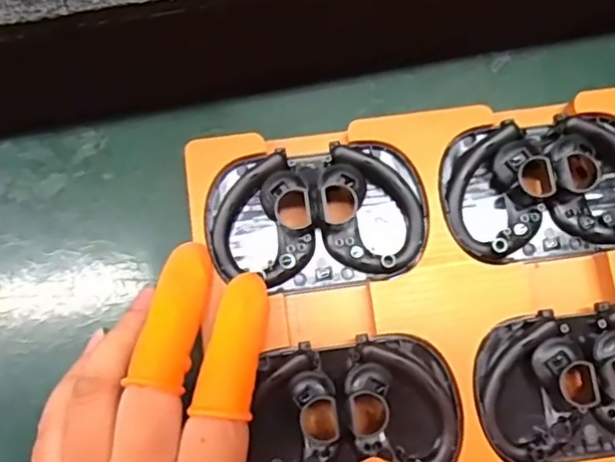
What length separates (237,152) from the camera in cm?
25.8

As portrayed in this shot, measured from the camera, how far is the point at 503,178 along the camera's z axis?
0.25 metres

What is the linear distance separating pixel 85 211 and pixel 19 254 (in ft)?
0.11

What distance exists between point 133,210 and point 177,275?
0.174 ft

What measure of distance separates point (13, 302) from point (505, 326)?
0.20 metres

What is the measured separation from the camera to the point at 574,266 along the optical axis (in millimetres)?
262

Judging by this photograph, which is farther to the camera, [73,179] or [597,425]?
[73,179]

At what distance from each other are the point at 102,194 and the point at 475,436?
18.4 centimetres

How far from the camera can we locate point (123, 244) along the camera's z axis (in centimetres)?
26.8

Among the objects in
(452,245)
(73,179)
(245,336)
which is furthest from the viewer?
(73,179)

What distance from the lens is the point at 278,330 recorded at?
0.24 m

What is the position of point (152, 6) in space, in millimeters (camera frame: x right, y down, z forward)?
(-50, -73, 199)

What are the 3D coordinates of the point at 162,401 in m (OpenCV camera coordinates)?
(-0.049, 0.058, 0.211)

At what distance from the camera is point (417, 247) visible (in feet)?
0.82

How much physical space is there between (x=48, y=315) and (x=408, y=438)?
157 mm

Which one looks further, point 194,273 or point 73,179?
point 73,179

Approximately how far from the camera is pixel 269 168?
25.0 centimetres

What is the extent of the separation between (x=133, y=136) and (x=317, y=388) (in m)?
0.14

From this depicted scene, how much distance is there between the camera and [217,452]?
0.675 ft

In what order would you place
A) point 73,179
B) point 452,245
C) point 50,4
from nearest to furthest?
point 50,4 → point 452,245 → point 73,179

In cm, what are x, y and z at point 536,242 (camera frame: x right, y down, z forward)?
(9.7, 0.5, 25.9)

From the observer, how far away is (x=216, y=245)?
9.90 inches
